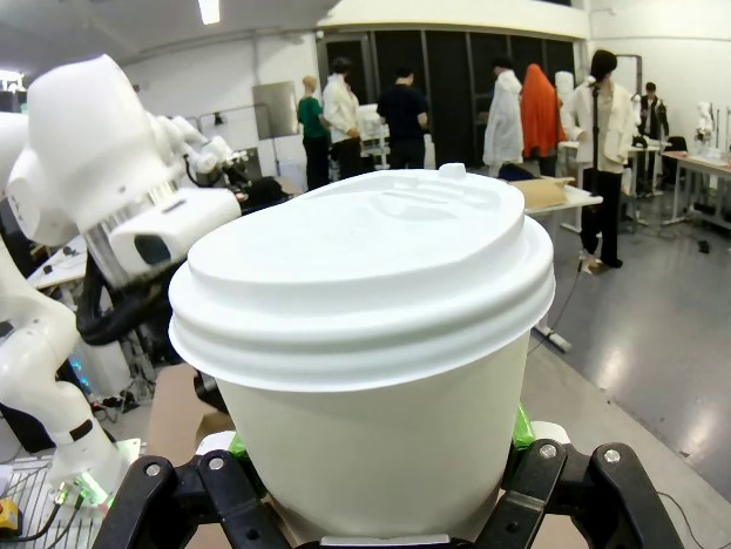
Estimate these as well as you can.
Tell me the distance from the viewpoint to the spot at (322, 24).
Answer: 18.0 ft
How far into the scene is the spot at (242, 63), counting from the camera?
Answer: 18.2 ft
Along the viewing direction, how far away is the spot at (204, 73)?
Answer: 17.8 ft
Depth estimate for the spot at (116, 142), please.
Answer: 0.8 ft
Distance of the spot at (455, 20) from the lens?
Answer: 19.2 ft
How distant is the spot at (242, 63) from the spot at (322, 24)?
Answer: 4.3 ft
I need to know if the spot at (428, 17) is closer than 10 ft to the camera. (Y/N)
Answer: N
